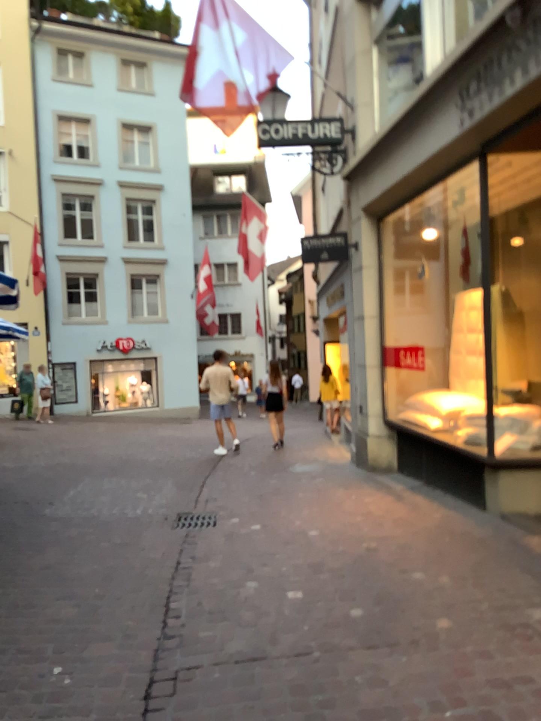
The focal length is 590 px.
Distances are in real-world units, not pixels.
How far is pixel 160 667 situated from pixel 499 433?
3093 millimetres

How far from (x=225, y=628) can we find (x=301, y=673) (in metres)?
0.59

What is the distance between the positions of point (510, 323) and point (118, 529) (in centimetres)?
346

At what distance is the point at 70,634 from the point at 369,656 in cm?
149

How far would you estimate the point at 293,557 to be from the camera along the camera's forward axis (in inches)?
154

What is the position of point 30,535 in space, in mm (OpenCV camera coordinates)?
(-1810, 1387, 4500)

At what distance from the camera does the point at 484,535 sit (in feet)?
13.3

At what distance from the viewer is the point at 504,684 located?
2.34m

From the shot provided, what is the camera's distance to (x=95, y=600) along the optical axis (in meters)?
3.39

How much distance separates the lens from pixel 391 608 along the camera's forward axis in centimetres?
308

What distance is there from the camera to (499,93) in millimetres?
3844

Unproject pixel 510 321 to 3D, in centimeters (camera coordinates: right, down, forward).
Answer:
(187, -25, 461)

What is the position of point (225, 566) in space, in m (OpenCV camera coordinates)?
(-0.28, 1.39, 3.85)

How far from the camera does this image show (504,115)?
3.88 meters

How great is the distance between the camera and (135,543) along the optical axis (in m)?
4.34

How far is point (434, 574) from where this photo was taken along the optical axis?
3471 millimetres
